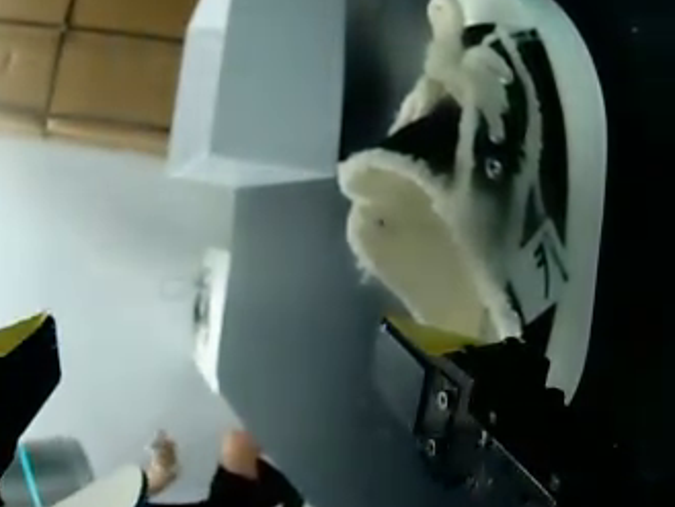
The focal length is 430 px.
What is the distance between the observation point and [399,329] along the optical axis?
0.344 ft

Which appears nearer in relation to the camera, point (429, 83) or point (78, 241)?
point (429, 83)

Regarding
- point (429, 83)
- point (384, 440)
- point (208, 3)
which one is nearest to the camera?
point (429, 83)

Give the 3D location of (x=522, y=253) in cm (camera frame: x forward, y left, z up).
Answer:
(17.2, -7.8, -0.3)

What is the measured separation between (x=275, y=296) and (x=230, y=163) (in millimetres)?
214

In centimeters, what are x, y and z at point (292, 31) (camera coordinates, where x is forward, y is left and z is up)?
(42.0, 4.0, 23.4)

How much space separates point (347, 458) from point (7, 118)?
4.835 ft

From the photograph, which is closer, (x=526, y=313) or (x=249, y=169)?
(x=526, y=313)

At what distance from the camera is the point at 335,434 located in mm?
407

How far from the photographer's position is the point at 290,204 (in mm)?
565

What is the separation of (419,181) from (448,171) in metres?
0.012

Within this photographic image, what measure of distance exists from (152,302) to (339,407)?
1314mm

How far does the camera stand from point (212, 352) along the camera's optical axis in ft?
4.585

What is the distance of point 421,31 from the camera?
33.3cm

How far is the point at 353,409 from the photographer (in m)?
0.385

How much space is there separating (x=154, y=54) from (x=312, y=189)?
117.9 cm

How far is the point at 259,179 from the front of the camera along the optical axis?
584 millimetres

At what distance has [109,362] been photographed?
1.472m

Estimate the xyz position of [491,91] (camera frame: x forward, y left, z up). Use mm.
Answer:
(177, -72, 67)

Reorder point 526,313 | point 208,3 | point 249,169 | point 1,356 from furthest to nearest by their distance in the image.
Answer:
point 208,3 → point 249,169 → point 526,313 → point 1,356

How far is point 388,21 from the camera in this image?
1.233ft

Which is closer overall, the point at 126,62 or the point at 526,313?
the point at 526,313

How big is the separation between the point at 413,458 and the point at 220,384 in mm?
557
